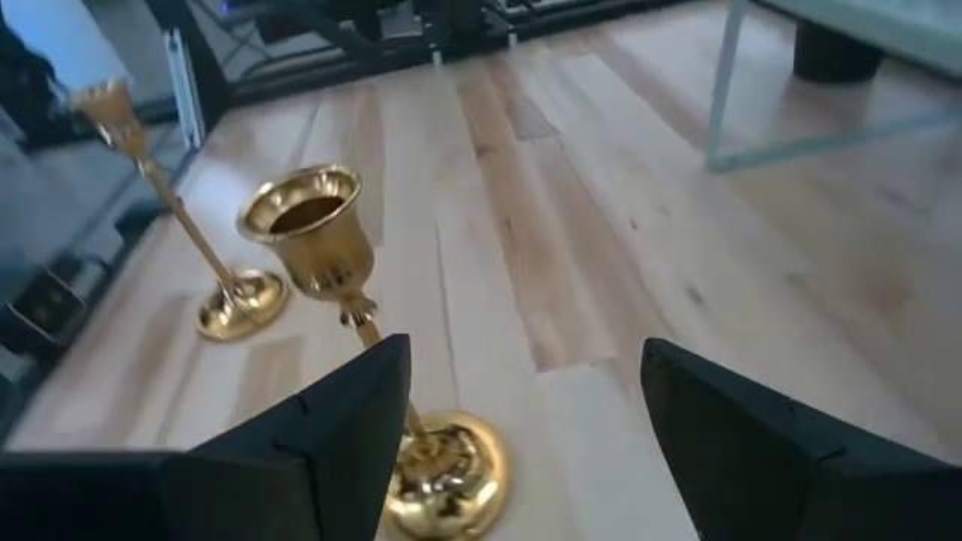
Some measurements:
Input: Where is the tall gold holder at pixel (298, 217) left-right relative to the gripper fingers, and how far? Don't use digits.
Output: Two inches to the left
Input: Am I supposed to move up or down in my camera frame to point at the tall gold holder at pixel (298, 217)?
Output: Up
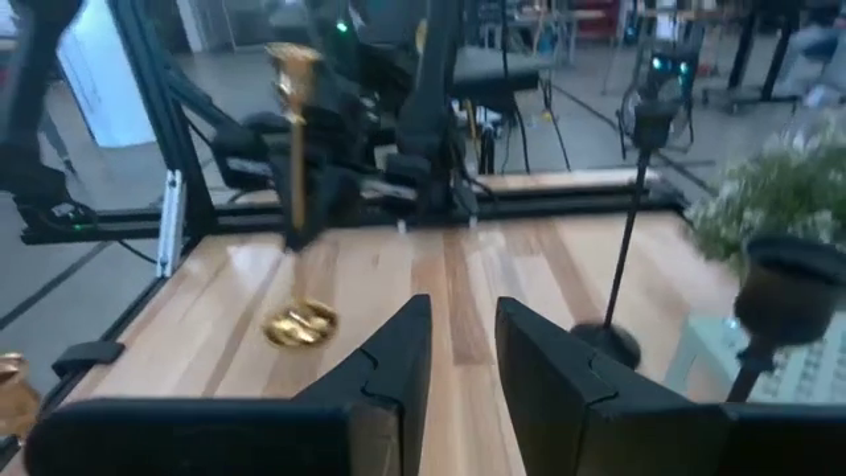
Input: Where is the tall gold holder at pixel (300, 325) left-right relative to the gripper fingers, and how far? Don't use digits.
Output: Six inches to the left
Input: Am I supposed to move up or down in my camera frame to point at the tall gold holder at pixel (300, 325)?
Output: Down
